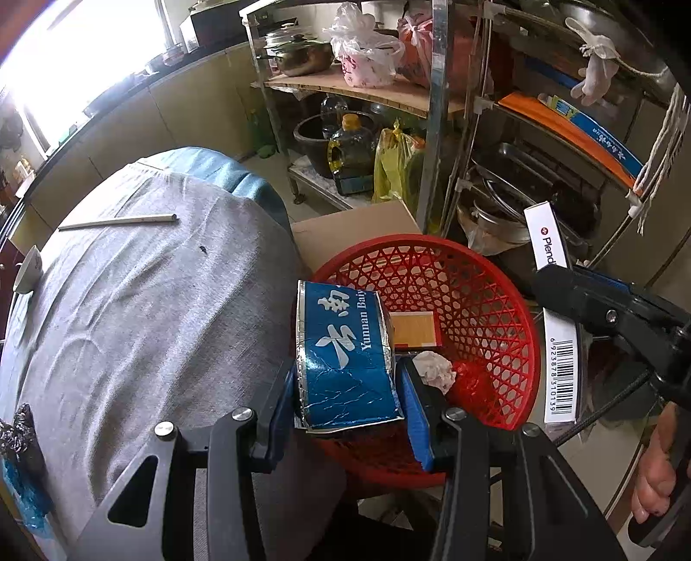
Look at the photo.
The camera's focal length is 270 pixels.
Compute the depth of the spot at pixel <440, 87> in camera coordinates. Measure in cm. 30.4 cm
I want to know how far the spot at pixel <348, 469> is from the spot at pixel <440, 87>. Measure in cm. 50.5 cm
hey which is further back, the spot at pixel <147, 187> or the spot at pixel <325, 487> The spot at pixel <147, 187>
am i right that the spot at pixel <296, 395> is further from camera than the spot at pixel <529, 133>
Answer yes or no. No
How far does the camera sit from the spot at pixel <217, 391>? Measure in cm. 15.4 cm
I'd like the distance from the camera to the spot at pixel <348, 469>. Measure in cm. 17.1 cm
